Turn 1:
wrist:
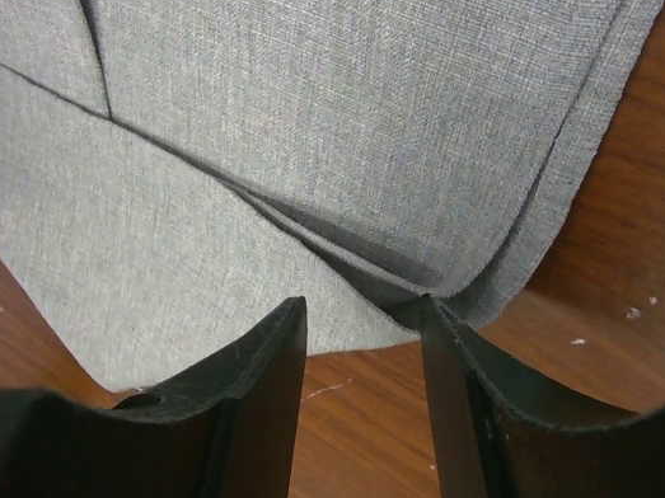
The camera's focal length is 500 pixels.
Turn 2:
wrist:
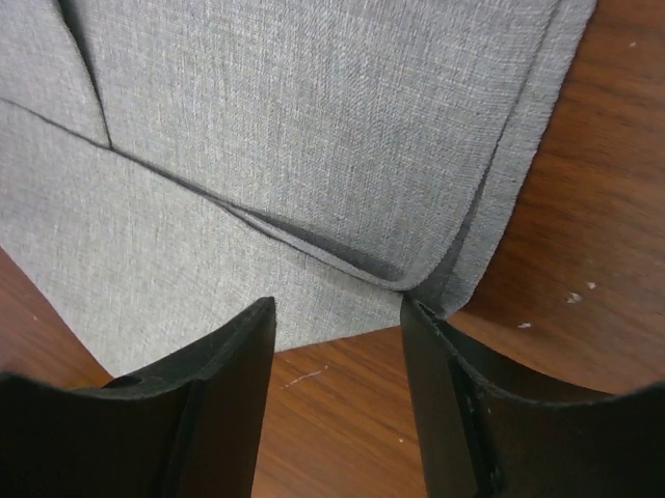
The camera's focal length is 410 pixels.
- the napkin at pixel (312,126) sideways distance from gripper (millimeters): left by 9
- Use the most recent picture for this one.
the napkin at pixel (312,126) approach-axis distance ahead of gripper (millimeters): 45
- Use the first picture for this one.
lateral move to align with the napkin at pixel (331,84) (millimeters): left by 10
